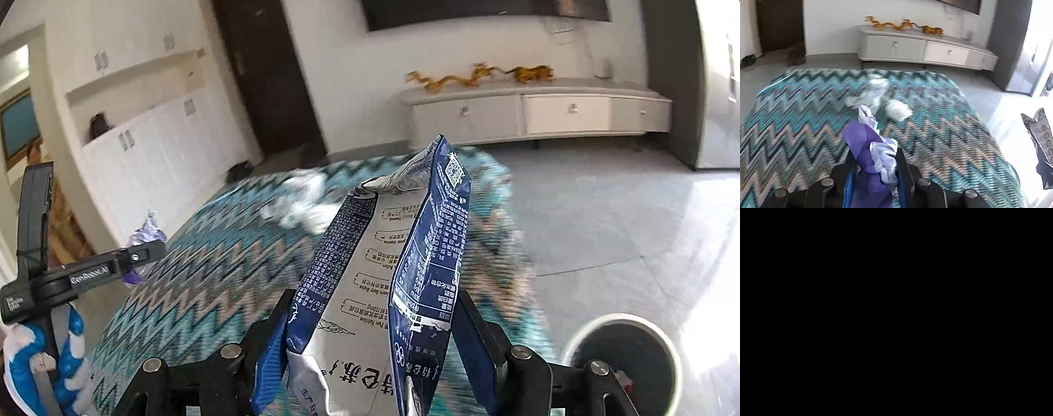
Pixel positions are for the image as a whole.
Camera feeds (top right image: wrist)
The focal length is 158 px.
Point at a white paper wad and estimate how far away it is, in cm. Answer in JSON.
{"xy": [898, 111], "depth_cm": 31.5}
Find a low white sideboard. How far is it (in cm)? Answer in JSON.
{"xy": [924, 51], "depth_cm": 146.1}
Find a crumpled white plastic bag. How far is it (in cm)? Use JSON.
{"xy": [868, 95], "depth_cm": 33.2}
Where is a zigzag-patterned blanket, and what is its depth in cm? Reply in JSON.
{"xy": [796, 133], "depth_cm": 27.5}
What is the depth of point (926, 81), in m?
0.475
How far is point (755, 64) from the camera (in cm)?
164.5
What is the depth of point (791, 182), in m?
0.200
